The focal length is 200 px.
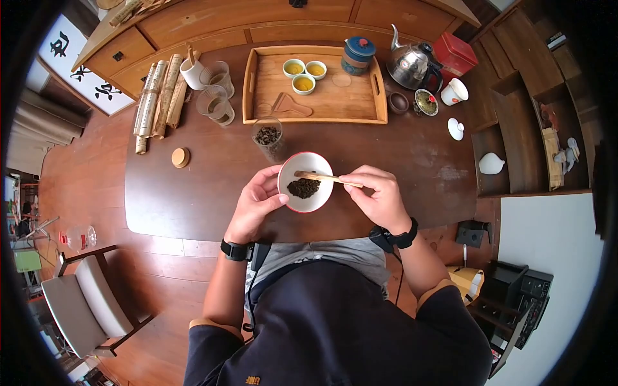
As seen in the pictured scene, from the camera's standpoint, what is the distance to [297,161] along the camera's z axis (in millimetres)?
417

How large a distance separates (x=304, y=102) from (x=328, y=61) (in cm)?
16.9

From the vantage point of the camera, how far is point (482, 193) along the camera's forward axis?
134.1cm

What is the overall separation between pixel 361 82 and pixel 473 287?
162.5 cm

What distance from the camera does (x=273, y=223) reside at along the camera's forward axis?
50.5 centimetres

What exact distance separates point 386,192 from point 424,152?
1.001ft

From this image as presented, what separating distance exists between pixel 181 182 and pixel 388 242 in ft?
1.752

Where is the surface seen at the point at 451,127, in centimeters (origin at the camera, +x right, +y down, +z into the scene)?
(47.7, -20.8, 50.0)

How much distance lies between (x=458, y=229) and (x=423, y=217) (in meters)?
1.222

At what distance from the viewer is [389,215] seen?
0.324 meters

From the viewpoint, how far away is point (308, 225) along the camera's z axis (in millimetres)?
495

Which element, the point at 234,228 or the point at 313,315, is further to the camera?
the point at 234,228

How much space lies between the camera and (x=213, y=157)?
1.545 feet

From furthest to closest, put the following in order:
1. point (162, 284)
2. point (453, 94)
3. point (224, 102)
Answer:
point (162, 284) → point (453, 94) → point (224, 102)

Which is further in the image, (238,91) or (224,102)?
(238,91)

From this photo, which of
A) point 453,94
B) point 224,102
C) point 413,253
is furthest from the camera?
point 453,94

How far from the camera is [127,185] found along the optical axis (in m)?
0.441

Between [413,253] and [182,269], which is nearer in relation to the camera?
[413,253]

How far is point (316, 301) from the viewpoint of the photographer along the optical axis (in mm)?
311

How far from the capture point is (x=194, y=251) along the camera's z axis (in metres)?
1.037

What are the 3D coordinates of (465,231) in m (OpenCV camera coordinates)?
(1.346, 0.343, 1.250)

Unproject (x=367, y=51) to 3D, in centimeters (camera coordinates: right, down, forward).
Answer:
(14.9, -34.5, 38.3)

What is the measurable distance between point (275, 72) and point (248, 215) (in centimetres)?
39.8
